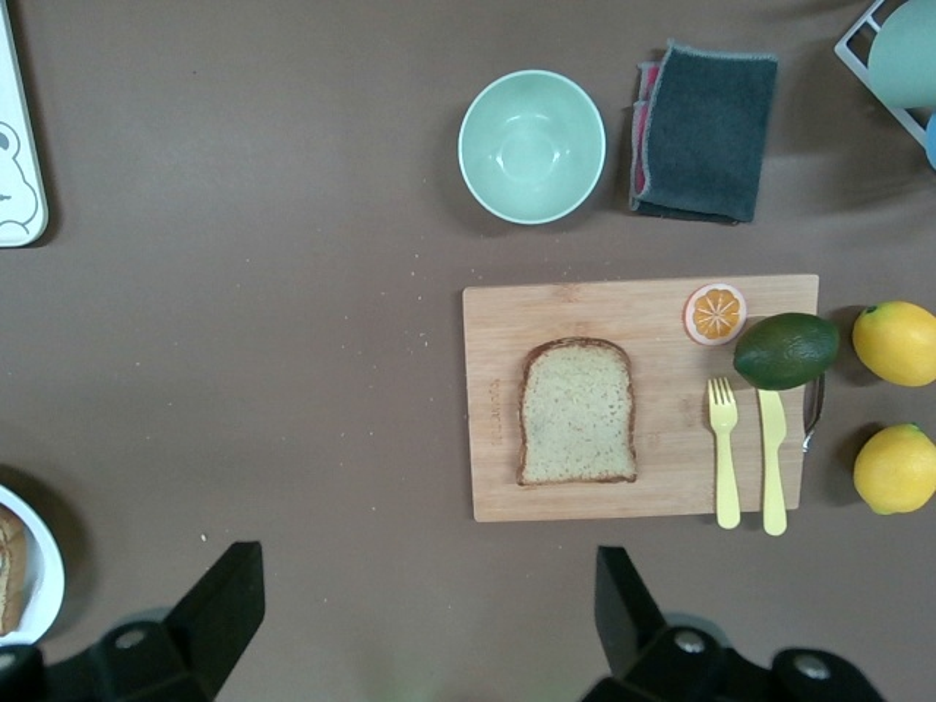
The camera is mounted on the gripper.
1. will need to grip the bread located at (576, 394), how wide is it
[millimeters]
I'd estimate 108 mm.
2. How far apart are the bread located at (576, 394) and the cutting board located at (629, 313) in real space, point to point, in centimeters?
Best guess: 9.0 cm.
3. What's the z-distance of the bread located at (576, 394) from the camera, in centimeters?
I'd estimate 53.5 cm.
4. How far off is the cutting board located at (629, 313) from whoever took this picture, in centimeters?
The cutting board located at (629, 313) sits about 52.7 cm away.
